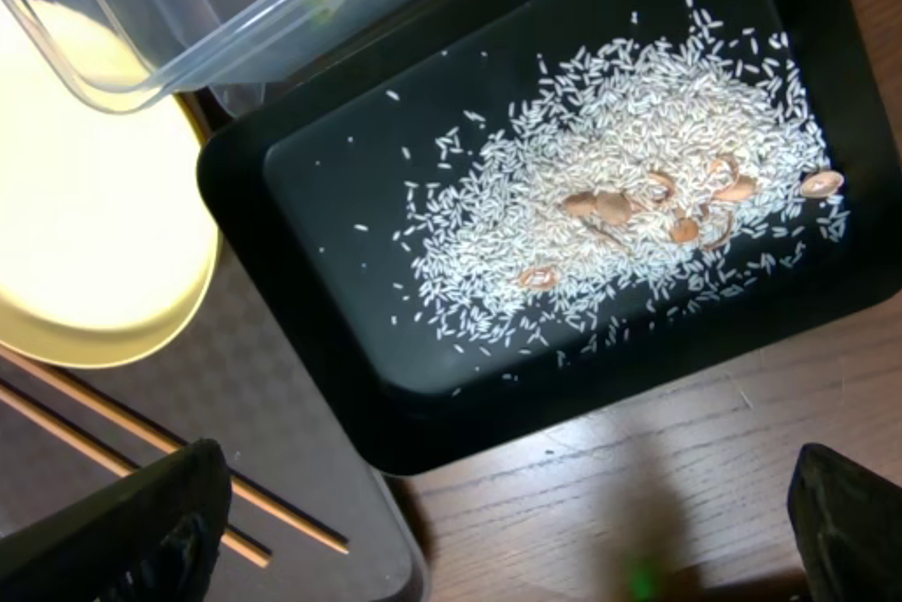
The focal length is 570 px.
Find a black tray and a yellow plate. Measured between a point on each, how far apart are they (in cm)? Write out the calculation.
Black tray: at (290, 200), depth ≈ 29.0 cm
Yellow plate: at (83, 232), depth ≈ 30.6 cm
Gap across the image ≈ 12.0 cm
Depth gap = 30.6 - 29.0 = 1.6 cm
Distance = √(gap across the image² + depth gap²) = √(12.0² + 1.6²) = 12.1 cm
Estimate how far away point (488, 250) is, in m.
0.285
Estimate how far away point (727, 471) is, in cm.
31.2
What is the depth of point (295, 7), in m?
0.176
